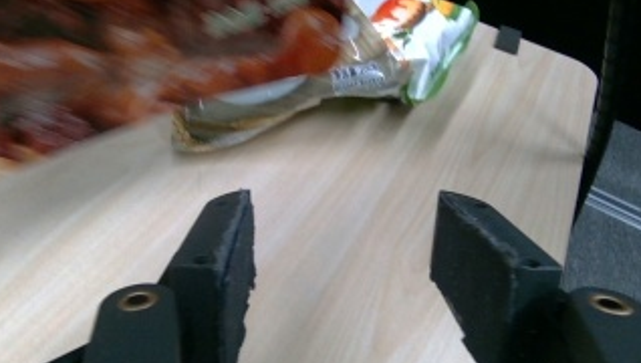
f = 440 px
Of the point at <39, 178> and the point at <575, 85>, nearest the camera position is the point at <39, 178>.
Of the two, the point at <383, 321> and the point at <184, 311>, the one nearest the camera is the point at <184, 311>.
The nearer to the camera, of the point at <573, 329> and the point at <85, 329>, is the point at <573, 329>.
